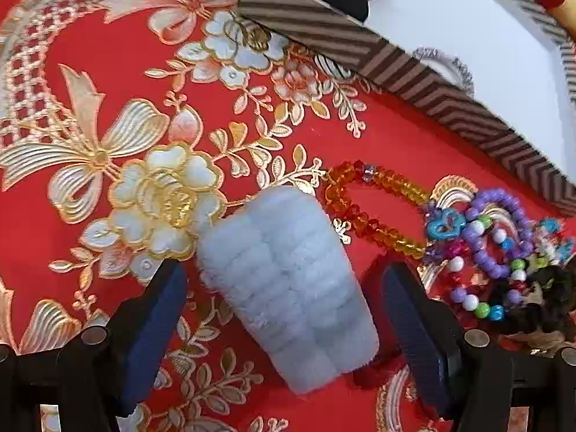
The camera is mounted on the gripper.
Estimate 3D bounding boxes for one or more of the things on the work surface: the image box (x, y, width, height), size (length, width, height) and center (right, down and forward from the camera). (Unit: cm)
white fluffy scrunchie: [197, 186, 181, 208], [7.8, 4.6, 4.2], [-0.1, 3.3, 13.9] cm

